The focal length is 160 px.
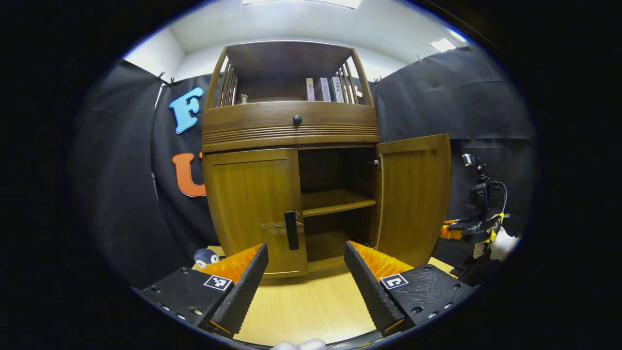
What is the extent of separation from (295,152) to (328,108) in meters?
0.186

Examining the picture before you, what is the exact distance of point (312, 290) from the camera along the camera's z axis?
46.5 cm

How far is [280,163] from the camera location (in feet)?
1.335

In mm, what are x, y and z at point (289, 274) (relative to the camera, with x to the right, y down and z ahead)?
(-67, 405, 463)

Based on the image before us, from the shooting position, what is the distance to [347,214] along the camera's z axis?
771 millimetres

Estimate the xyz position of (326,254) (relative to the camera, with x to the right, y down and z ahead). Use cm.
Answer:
(8.3, 38.7, 60.9)

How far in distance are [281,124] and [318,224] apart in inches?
25.56

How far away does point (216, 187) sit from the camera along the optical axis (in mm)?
370

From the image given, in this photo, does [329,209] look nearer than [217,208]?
No

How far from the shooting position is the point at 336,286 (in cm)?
47.0

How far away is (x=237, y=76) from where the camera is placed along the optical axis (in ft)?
1.905

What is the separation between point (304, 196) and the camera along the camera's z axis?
657 mm

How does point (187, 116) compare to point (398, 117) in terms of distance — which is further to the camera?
point (398, 117)

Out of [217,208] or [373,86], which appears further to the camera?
[373,86]

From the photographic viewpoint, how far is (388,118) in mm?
1084

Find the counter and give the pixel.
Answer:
[311, 311]

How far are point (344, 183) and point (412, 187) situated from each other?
0.419m

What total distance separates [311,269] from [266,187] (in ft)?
1.345
